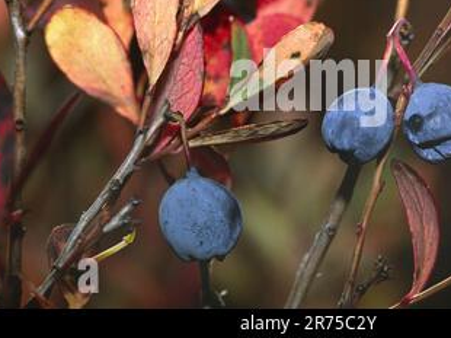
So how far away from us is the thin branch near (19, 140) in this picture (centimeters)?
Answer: About 13.0 centimetres from the camera.
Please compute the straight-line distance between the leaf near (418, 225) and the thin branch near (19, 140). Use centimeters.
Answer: roughly 3.6 centimetres
